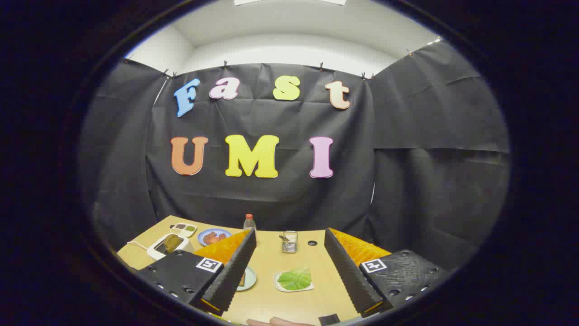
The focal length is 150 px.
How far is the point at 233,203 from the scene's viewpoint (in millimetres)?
894

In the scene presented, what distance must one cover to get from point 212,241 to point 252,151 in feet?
2.17

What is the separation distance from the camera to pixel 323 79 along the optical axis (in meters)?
0.95

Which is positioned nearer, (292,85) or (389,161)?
(389,161)

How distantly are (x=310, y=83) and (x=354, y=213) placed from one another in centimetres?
115.0

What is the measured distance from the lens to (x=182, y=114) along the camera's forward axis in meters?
0.79

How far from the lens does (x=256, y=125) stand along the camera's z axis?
893 mm

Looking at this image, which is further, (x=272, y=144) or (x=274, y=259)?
(x=272, y=144)

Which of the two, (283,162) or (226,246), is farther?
(283,162)

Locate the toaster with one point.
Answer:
(168,245)

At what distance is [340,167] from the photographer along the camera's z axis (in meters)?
0.96

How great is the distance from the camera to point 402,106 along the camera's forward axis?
653 millimetres

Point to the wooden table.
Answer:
(272, 303)

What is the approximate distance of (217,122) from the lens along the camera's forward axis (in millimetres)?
854

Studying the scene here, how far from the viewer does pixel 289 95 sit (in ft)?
3.01

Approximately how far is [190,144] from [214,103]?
0.38 meters

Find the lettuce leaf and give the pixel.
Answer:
(295, 278)

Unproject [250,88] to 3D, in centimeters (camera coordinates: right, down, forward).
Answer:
(-30.9, -63.2, 87.2)

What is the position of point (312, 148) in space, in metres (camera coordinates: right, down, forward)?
(0.122, -0.131, 0.938)

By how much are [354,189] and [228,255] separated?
3.267 ft
